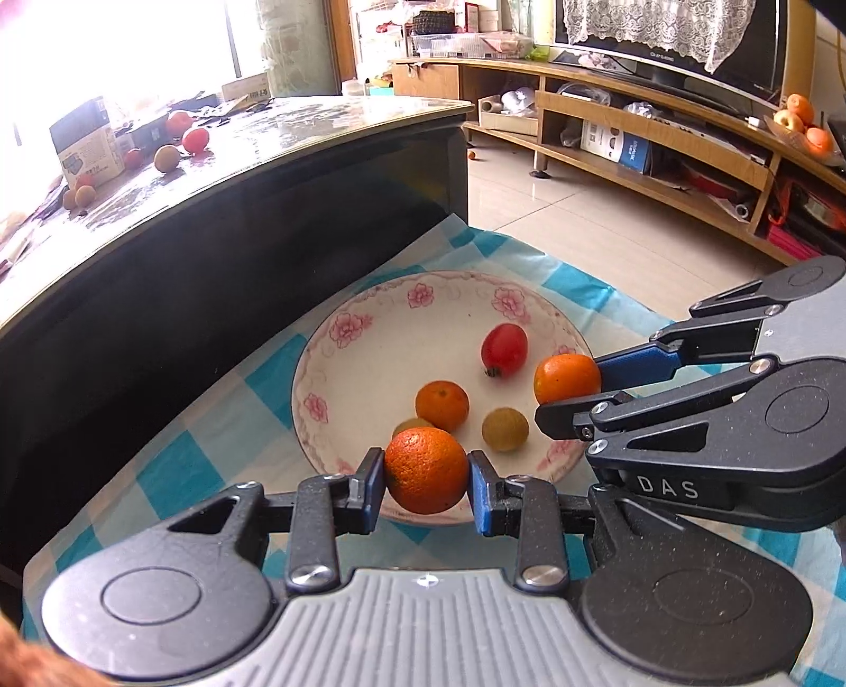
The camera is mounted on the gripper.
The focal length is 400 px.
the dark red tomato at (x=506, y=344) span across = 2.9 cm
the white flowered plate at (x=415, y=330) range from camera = 27.8 cm
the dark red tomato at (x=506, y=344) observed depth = 23.9 cm
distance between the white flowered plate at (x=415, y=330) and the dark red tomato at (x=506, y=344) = 7.0 cm
